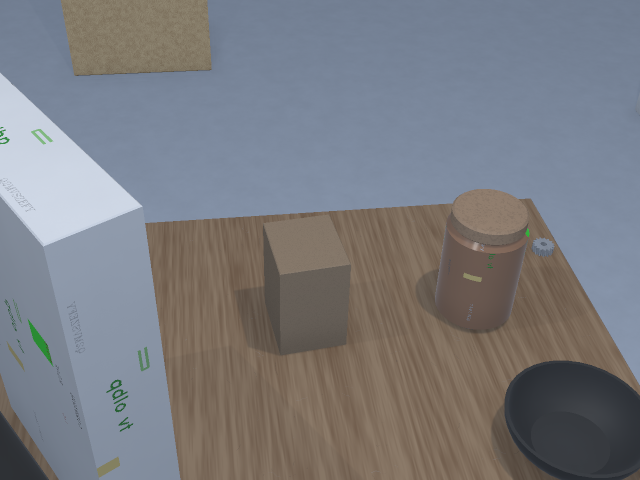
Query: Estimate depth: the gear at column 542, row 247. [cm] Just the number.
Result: 86.1
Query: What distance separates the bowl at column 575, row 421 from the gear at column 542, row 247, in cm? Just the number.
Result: 22.8
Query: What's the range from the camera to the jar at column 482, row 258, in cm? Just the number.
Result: 71.3
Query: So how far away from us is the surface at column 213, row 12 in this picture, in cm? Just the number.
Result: 321.2
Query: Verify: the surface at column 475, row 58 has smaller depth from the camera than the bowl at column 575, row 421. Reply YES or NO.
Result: NO
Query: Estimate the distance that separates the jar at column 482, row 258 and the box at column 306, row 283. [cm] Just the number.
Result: 15.6
